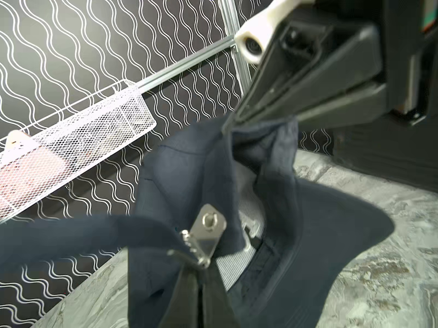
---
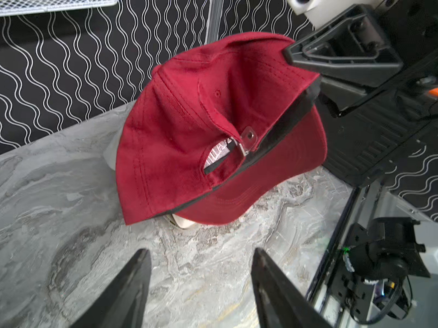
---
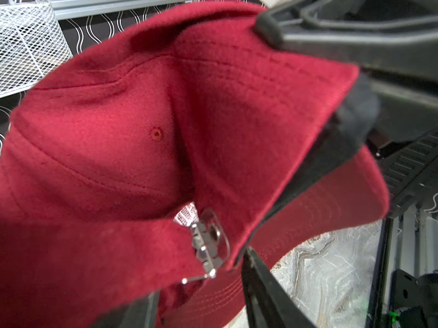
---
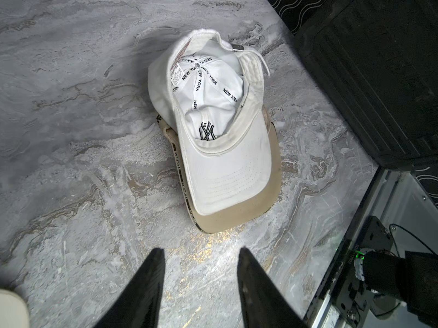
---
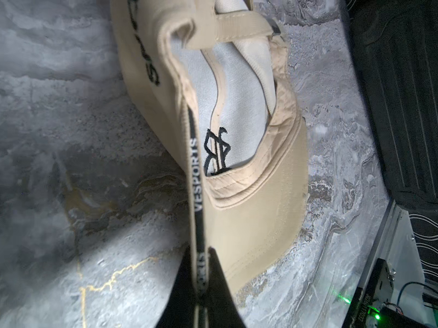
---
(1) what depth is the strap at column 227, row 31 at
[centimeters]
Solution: 13.5
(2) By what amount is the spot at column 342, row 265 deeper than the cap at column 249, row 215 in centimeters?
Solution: 11.8
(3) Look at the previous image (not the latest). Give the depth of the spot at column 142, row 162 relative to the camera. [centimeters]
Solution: 26.1
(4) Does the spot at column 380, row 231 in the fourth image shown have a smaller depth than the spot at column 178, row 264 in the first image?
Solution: Nope
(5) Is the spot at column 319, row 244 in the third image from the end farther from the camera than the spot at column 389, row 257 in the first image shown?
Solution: Yep
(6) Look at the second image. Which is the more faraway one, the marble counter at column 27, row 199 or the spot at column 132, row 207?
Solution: marble counter at column 27, row 199
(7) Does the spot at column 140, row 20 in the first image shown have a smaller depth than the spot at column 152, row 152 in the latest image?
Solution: Nope
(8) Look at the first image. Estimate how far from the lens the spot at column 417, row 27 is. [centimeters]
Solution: 7.9
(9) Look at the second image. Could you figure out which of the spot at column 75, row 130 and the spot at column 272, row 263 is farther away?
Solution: spot at column 75, row 130
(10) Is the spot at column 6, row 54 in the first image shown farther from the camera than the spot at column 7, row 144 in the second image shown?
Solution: Nope
